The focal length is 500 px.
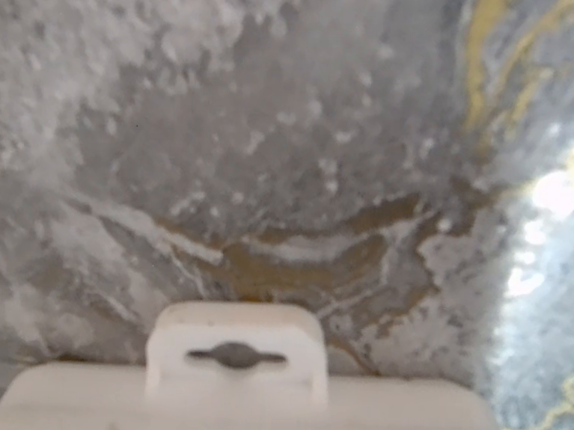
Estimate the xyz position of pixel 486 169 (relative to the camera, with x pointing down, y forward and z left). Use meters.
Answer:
(-0.005, 0.064, -0.024)

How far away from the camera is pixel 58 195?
67mm

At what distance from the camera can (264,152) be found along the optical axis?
0.063 metres

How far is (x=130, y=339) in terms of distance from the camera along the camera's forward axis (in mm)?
79

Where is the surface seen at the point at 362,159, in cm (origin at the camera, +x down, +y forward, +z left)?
(-0.6, 6.3, -0.9)

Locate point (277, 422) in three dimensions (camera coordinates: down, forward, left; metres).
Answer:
(0.027, 0.067, 0.002)

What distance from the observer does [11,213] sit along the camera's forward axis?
6.8 centimetres

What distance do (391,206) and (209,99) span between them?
26mm

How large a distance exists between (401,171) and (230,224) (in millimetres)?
23

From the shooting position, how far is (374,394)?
0.073 m

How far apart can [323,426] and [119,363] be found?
3.7cm

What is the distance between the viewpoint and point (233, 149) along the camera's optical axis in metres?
0.063

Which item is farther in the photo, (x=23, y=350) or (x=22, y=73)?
(x=23, y=350)

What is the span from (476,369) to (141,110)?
6.1 centimetres

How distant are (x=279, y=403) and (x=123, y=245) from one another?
3.1 cm

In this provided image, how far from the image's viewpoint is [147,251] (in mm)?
71

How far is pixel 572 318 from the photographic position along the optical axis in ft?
0.241

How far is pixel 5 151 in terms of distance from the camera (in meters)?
0.064
